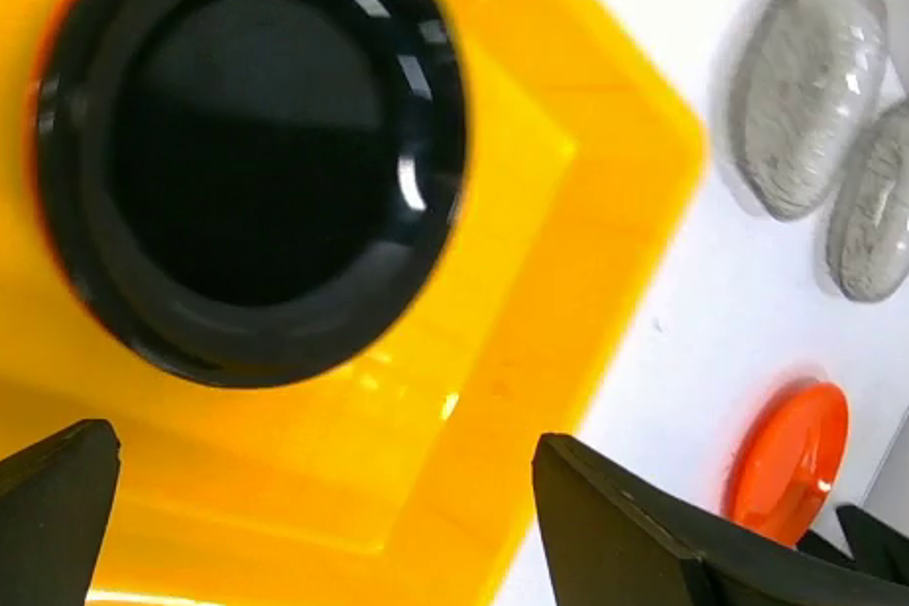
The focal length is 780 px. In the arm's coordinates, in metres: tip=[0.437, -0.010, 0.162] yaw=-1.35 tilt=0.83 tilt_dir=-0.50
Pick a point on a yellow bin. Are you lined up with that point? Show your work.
Yellow bin: at (549, 231)
Where the gripper would land if lowered vertically: (130, 328)
Error right in the image ~ 0.209 m
Error up in the image ~ 0.010 m
Image right, in the arm's axes = (cos(yaw), sin(yaw)) = (cos(-1.35), sin(-1.35)) = (0.219, -0.976)
Image up, in the arm's axes = (-sin(yaw), cos(yaw)) = (0.976, 0.219)
Move = error right * image right + error up * image up = 0.209 * (0.219, -0.976) + 0.010 * (0.976, 0.219) = (0.056, -0.202) m
Goal = tip + move = (0.437, -0.010) + (0.056, -0.202) = (0.493, -0.212) m
Distance to move = sqrt(0.056**2 + (-0.202)**2) = 0.210 m
Lined up (within 0.02 m)? 0.210 >= 0.02, so no
